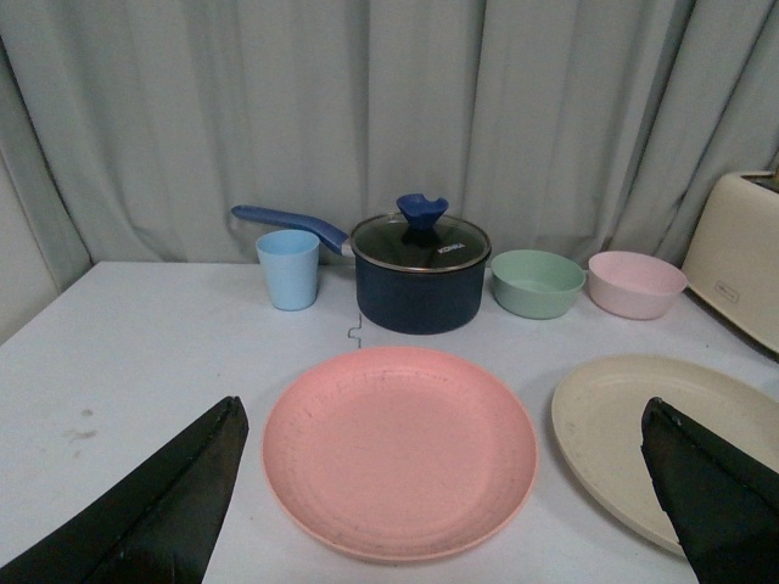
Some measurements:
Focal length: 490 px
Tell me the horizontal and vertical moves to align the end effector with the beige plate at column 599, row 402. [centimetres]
right by 19.4, down by 24.9

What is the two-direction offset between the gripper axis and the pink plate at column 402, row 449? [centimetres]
right by 0.3, down by 25.5

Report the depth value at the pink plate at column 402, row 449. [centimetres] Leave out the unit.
42.3

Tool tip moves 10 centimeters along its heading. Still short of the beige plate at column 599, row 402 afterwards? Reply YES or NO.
YES.

